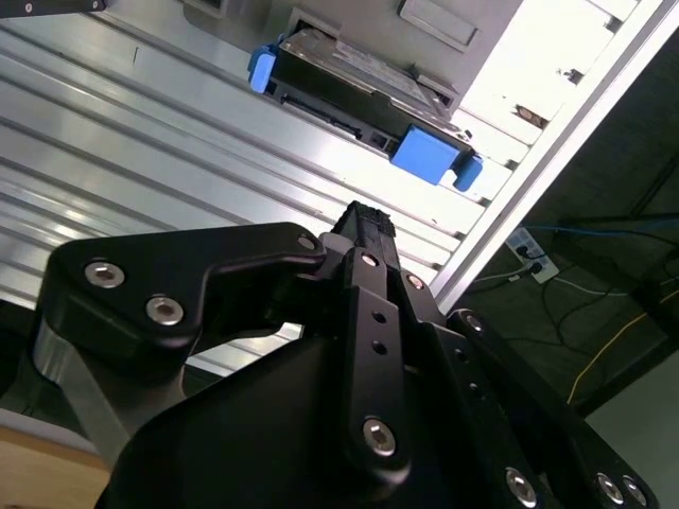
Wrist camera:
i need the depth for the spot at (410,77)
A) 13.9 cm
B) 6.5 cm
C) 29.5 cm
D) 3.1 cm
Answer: C
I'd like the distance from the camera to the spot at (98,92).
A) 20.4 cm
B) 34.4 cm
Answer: B
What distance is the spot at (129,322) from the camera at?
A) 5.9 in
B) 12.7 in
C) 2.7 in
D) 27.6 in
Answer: C
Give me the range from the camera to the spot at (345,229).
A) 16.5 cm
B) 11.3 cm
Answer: A
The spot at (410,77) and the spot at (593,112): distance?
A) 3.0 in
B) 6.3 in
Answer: B
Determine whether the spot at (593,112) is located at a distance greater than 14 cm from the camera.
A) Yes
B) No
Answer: A
